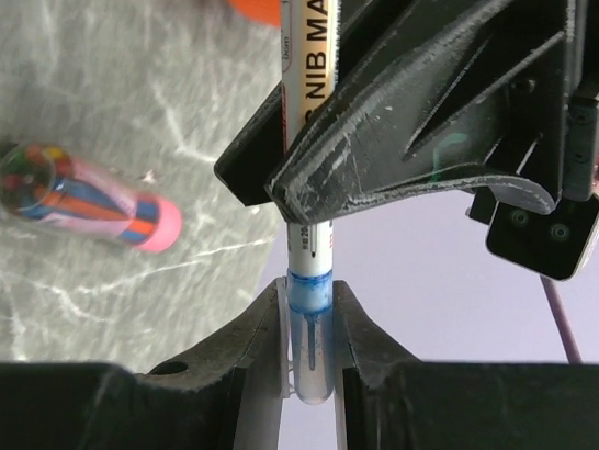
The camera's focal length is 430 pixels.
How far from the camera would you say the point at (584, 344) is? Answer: 484 mm
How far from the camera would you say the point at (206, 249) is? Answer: 464 mm
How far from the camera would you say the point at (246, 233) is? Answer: 535 mm
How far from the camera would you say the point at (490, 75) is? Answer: 104 mm
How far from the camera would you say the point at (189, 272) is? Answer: 448 mm
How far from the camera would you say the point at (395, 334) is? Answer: 557 mm
